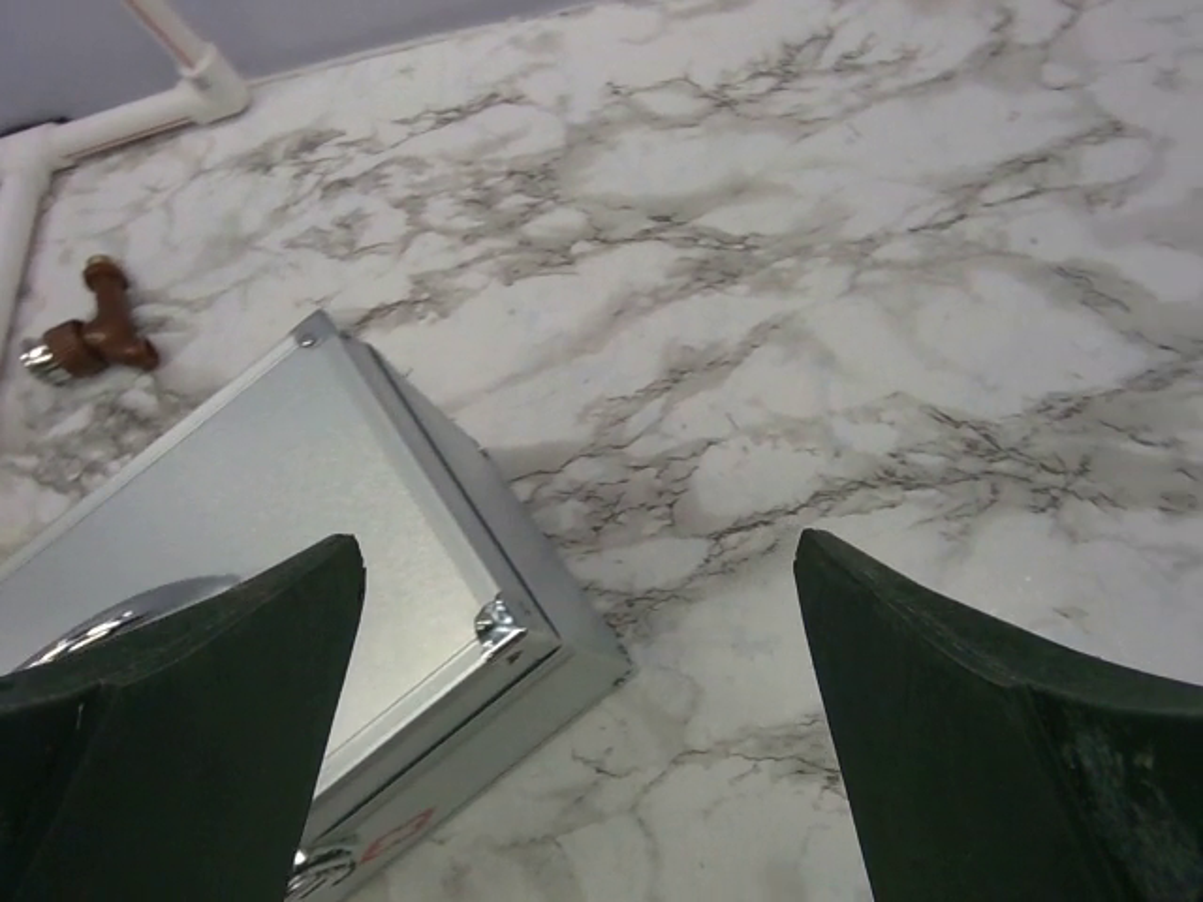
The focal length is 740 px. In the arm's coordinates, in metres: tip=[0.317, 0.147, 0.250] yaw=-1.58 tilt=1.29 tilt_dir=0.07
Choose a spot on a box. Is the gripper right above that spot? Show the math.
Box: at (482, 647)
Where the gripper would land: (725, 679)
Error right in the picture ≈ -0.052 m
Error up in the picture ≈ -0.006 m, after correcting for the viewing angle (in raw pixels, the point is above the landing spot)
Picture right, in the arm's axes = (cos(yaw), sin(yaw)) = (cos(-1.58), sin(-1.58)) = (-0.009, -1.000)
Picture up, in the arm's axes = (-sin(yaw), cos(yaw)) = (1.000, -0.009)
Move = error right × picture right + error up × picture up = -0.052 × (-0.009, -1.000) + (-0.006) × (1.000, -0.009) = (-0.006, 0.052) m
Goal = tip + move = (0.317, 0.147) + (-0.006, 0.052) = (0.311, 0.199) m
Distance to move = √((-0.006)² + 0.052²) = 0.052 m
Lined up (within 0.02 m)? 0.052 ≥ 0.02, so no
